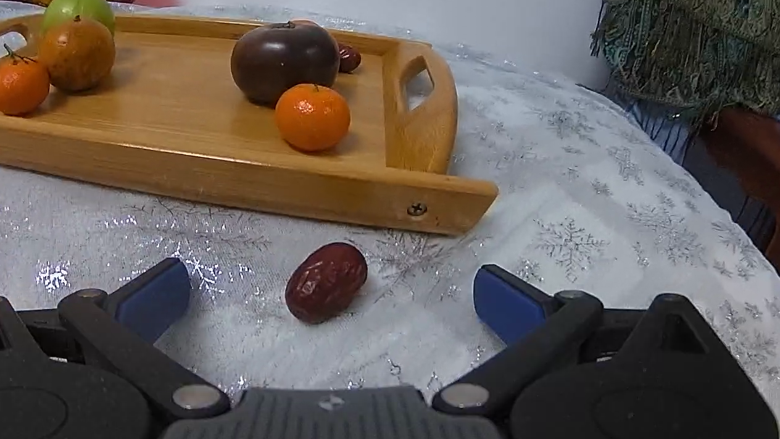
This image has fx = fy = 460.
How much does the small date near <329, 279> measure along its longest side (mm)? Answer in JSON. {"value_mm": 31}
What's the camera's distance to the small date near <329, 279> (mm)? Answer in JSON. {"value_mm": 148}
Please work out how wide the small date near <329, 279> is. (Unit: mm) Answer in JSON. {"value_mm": 21}
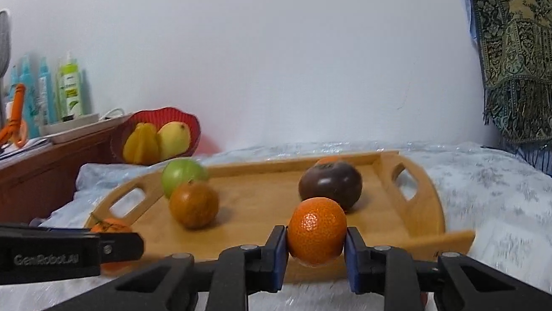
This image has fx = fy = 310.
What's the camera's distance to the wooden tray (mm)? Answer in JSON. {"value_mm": 392}
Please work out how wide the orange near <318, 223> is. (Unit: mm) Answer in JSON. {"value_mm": 26}
